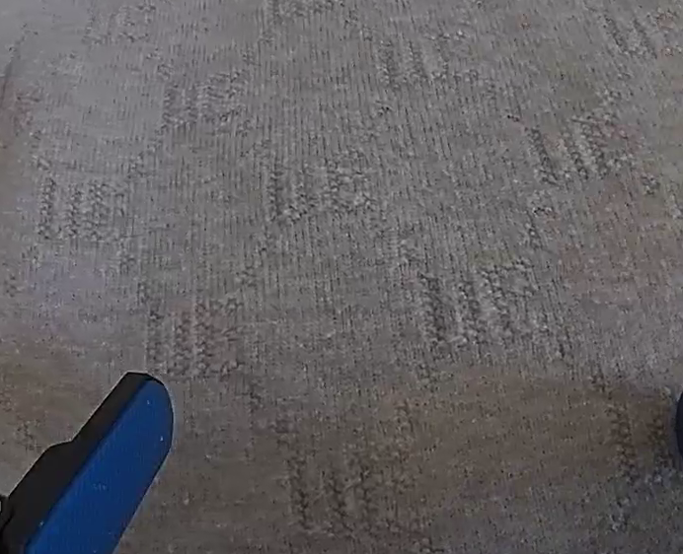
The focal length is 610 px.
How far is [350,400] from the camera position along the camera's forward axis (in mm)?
126

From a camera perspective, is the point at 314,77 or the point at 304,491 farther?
the point at 314,77

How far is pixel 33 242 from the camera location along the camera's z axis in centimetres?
15.4

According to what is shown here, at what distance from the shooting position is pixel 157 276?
0.482 feet

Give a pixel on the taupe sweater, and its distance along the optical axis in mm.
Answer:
[437, 153], 147 mm

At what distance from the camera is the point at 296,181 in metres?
0.15

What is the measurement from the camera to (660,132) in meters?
0.14

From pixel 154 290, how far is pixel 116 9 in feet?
0.35

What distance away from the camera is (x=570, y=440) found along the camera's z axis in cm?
11.3

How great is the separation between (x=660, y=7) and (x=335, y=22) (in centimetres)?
10.0

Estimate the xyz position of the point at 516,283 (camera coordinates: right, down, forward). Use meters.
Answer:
(0.038, 0.002, 0.129)

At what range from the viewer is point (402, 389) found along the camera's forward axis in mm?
125

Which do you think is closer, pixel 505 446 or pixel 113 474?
pixel 113 474

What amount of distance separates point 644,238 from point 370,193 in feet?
0.22

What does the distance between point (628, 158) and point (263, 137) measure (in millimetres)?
95

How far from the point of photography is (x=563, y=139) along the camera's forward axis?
142 mm

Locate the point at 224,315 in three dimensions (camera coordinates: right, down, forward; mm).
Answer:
(-27, 9, 140)

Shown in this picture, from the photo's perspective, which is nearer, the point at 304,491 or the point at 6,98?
the point at 304,491
